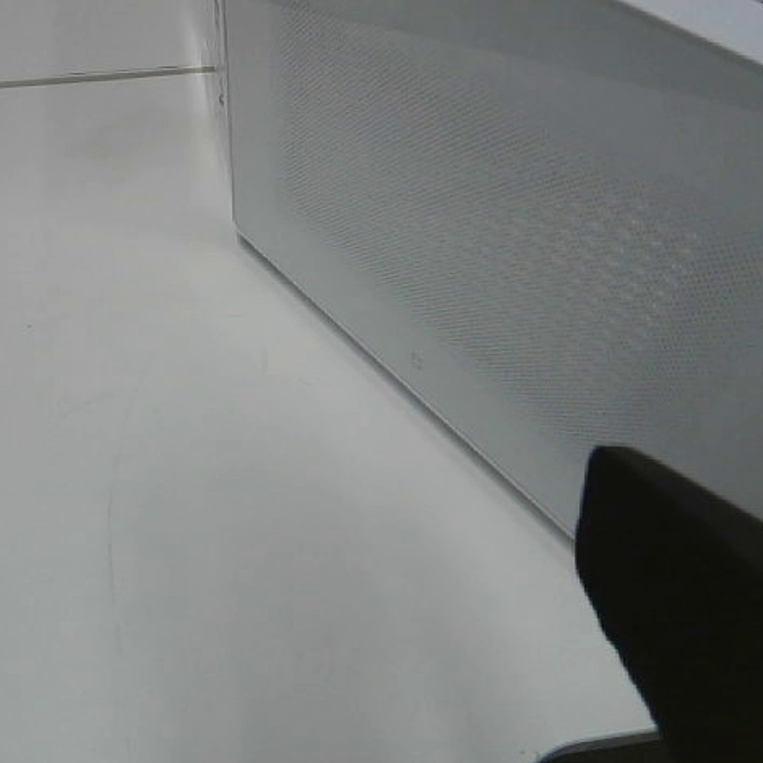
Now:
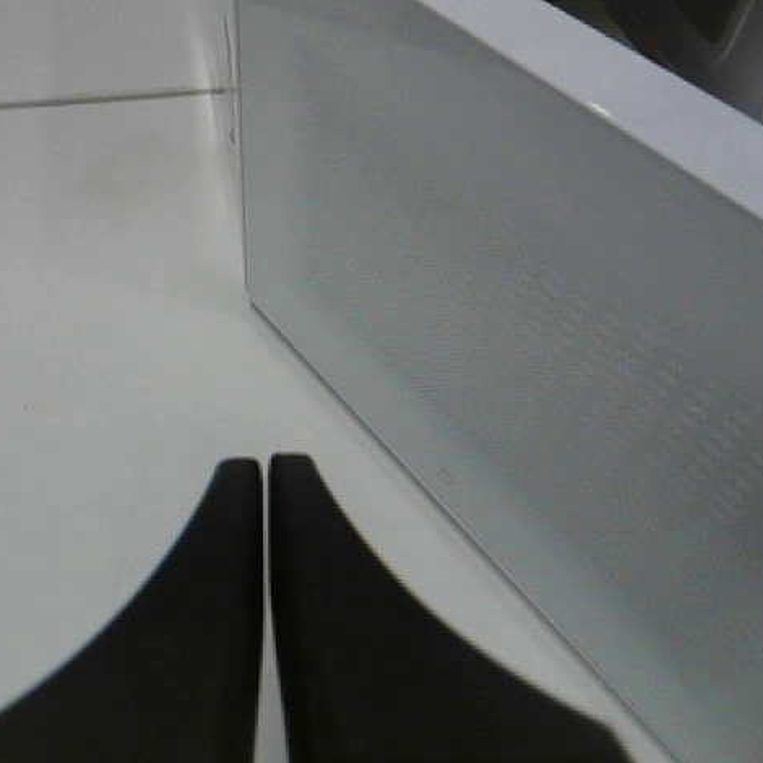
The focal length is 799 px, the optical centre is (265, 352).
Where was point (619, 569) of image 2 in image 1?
[562, 404]
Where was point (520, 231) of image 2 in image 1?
[461, 84]
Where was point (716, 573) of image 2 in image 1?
[640, 374]
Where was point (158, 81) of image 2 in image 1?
[153, 64]
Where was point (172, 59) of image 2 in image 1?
[166, 45]
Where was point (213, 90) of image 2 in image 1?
[204, 68]
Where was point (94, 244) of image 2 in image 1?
[93, 194]
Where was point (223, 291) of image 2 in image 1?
[212, 231]
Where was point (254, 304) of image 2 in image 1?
[240, 236]
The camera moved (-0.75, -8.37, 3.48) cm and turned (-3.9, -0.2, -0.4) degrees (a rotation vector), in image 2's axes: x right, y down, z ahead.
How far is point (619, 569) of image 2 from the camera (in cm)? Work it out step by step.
Match in image 1: (562, 404)
Lens distortion: small
With the camera's turn undone = (562, 404) rotated by (3.9, 0.2, 0.4) degrees = (564, 352)
Parallax in y = 352 - 569 = -217 px
Pixels from centre = 352 - 352 = 0 px
Depth = (focal length * move down - pixels from centre * move ahead) / parallax = (799 * (-8.37) - 0 * 3.48) / (-217) = (-6687.63 - 0) / (-217) = -6687.63 / (-217) = 30.8 cm
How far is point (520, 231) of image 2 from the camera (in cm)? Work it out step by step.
Match in image 1: (461, 84)
Lens distortion: small
With the camera's turn undone = (461, 84) rotated by (3.9, 0.2, 0.4) degrees = (471, 23)
Parallax in y = 23 - 231 = -208 px
Pixels from centre = 23 - 352 = -329 px
Depth = (focal length * move down - pixels from centre * move ahead) / parallax = (799 * (-8.37) - (-329) * 3.48) / (-208) = (-6687.63 - (-1144.92)) / (-208) = -5542.71 / (-208) = 26.6 cm
